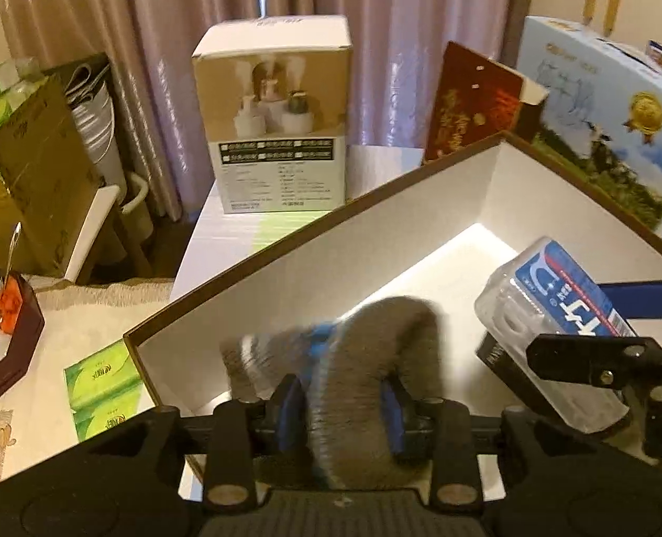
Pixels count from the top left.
more remote of the gray knitted sock at pixel 380,370 and pixel 511,81 - Pixel 511,81
more remote of pixel 599,276 and the open brown box at pixel 333,229 - Pixel 599,276
more remote of pixel 404,266 and pixel 559,309 - Pixel 404,266
more remote of pixel 653,313 and pixel 176,379 - Pixel 176,379
distance from camera to pixel 533,270 - 14.7 centimetres
